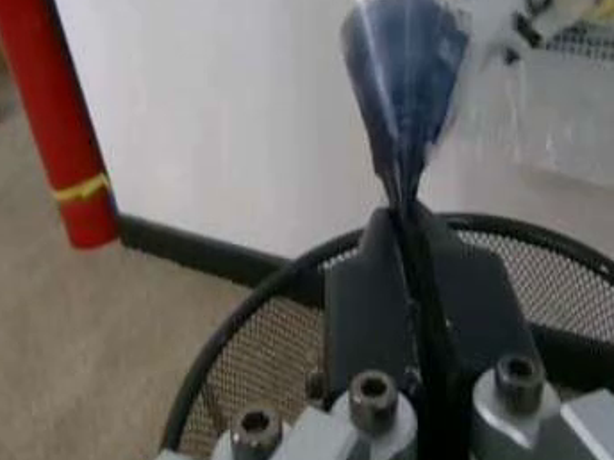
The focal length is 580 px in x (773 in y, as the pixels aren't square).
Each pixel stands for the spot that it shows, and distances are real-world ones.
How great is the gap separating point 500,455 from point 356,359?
24mm

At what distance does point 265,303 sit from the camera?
33.0 centimetres

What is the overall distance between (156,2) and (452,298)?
72.8cm

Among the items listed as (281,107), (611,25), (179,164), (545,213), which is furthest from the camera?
(179,164)

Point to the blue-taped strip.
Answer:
(404, 79)

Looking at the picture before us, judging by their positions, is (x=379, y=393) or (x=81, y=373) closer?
(x=379, y=393)

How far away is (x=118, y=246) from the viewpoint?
41.06 inches

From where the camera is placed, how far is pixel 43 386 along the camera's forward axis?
0.79 m

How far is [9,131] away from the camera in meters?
1.70

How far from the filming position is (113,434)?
0.70 metres

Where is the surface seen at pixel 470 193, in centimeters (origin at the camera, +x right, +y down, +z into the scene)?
(16.5, -2.8, 57.3)

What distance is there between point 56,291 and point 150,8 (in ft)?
1.37

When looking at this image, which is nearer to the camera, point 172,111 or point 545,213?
point 545,213

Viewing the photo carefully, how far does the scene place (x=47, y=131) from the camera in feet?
3.24

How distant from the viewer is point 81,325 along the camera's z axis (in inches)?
34.90

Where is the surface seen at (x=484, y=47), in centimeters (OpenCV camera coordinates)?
(15.1, -11.6, 48.1)

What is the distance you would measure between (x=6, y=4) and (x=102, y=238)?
0.32 m

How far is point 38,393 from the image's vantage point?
2.580ft
